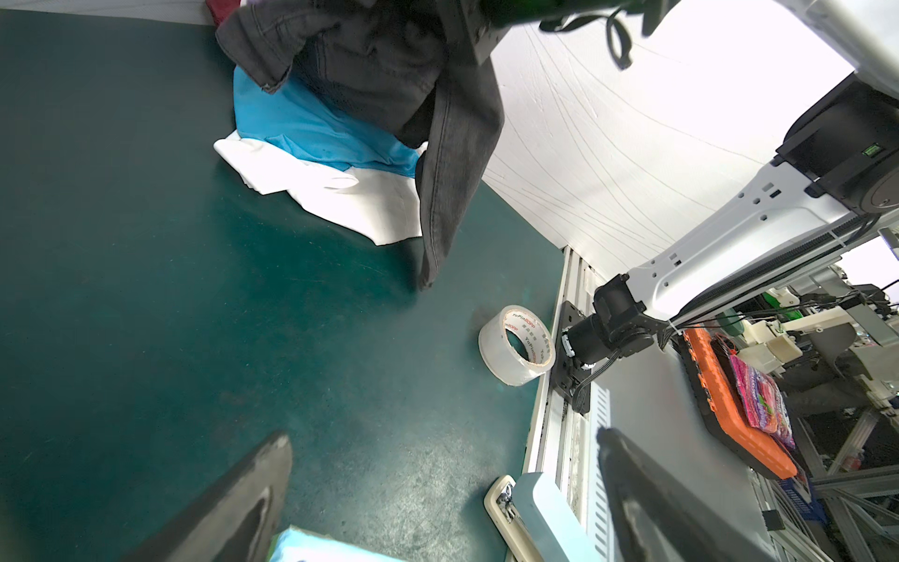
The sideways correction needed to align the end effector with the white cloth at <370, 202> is 4 inches to the left.
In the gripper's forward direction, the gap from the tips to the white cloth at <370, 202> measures 14 inches.
